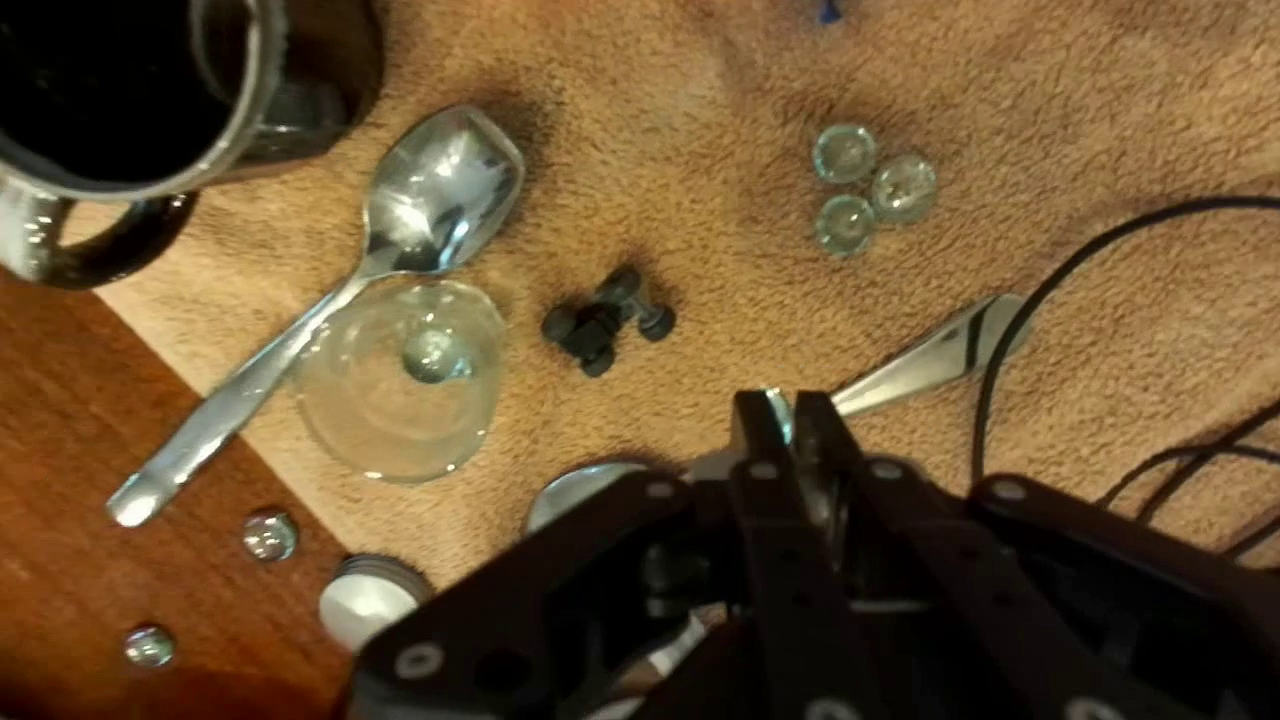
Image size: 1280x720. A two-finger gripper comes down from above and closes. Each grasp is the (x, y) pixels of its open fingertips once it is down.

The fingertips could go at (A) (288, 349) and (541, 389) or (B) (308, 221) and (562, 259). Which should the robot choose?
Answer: A

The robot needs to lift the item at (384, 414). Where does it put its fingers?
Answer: [[322, 275], [507, 455]]

